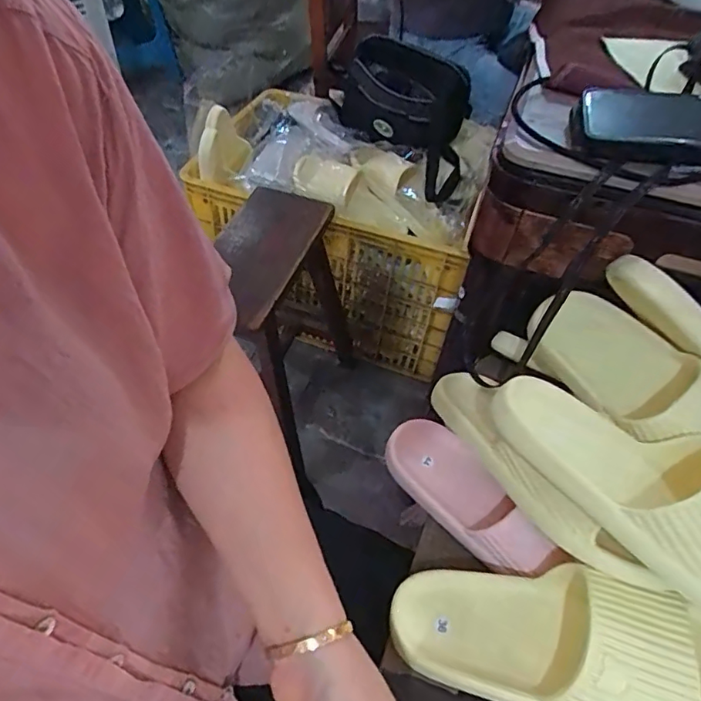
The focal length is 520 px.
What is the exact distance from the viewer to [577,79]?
1.693 feet

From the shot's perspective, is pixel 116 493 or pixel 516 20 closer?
pixel 116 493

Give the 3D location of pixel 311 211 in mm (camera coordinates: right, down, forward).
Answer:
(-74, -254, 939)

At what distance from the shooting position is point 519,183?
0.474m

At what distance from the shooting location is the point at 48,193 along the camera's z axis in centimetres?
21.4

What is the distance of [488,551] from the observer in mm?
473

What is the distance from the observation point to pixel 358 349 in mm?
1283

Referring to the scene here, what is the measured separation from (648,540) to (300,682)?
0.241 m

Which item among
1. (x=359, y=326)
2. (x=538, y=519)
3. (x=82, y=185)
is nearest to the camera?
(x=82, y=185)

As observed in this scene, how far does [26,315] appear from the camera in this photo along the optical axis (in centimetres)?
21.3

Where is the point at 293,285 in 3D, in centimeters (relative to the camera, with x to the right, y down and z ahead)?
(-13.5, -15.1, 119.6)

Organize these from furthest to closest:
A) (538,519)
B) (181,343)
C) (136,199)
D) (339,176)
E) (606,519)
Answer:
(339,176) > (538,519) > (606,519) > (181,343) > (136,199)

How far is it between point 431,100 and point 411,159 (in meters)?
0.126

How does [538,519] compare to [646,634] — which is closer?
[646,634]

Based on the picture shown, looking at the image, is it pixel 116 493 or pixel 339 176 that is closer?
pixel 116 493

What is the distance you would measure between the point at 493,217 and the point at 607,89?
140mm

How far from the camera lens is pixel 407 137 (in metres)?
1.074

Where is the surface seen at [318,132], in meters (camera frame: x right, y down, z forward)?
(-0.072, -0.468, 1.103)

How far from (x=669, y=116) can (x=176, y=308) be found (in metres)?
0.464

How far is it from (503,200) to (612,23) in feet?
1.273

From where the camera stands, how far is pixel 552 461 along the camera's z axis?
1.243 ft

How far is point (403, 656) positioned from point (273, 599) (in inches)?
6.50

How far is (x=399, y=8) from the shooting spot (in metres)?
1.199
